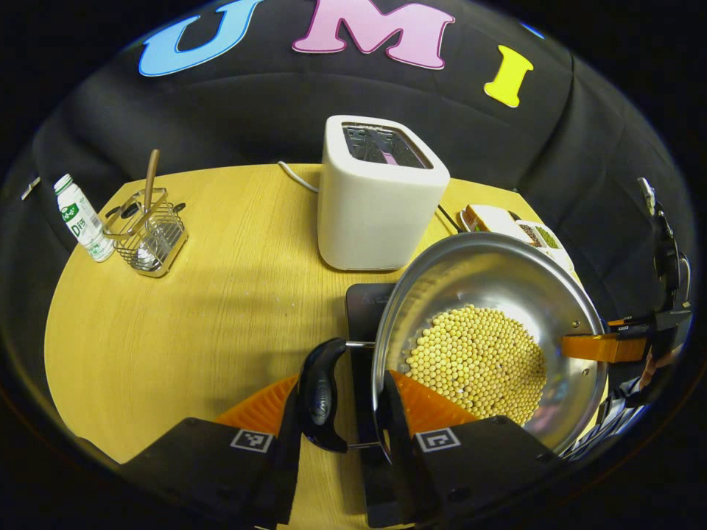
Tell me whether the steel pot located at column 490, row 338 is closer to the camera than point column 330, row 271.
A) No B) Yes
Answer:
B
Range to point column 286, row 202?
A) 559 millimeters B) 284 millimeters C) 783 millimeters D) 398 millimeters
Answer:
D
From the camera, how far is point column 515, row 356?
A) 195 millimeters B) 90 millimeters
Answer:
A
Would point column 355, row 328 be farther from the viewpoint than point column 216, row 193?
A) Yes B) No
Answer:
B
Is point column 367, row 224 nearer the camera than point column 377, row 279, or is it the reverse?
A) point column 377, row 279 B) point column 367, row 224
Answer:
B
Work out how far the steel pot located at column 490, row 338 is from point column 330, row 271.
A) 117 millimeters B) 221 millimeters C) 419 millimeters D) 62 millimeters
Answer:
B
